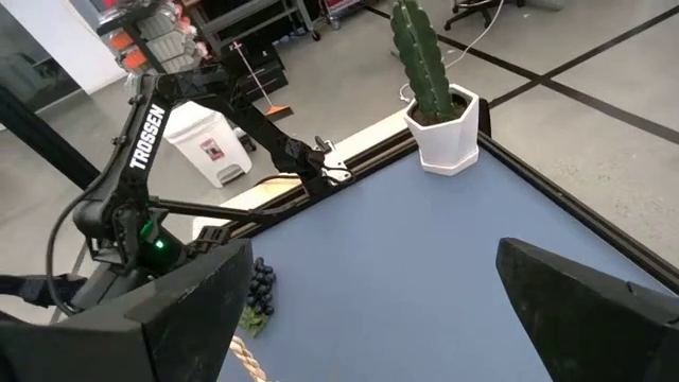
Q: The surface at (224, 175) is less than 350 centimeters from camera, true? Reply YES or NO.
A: YES
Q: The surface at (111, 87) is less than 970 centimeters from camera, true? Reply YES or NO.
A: YES
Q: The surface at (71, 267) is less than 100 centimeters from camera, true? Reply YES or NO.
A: NO
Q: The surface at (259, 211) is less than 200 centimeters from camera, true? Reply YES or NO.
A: YES
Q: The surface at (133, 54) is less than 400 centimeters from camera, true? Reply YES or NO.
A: YES
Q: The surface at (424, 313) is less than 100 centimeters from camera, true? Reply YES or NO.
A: YES
